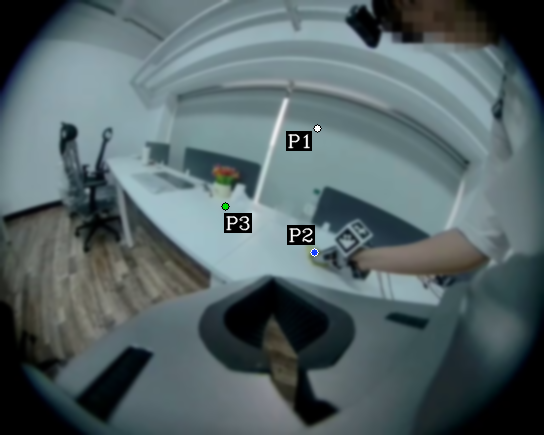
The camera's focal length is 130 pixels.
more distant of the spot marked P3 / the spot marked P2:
spot marked P3
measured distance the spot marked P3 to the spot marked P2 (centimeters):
49.2
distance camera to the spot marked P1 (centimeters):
86.0
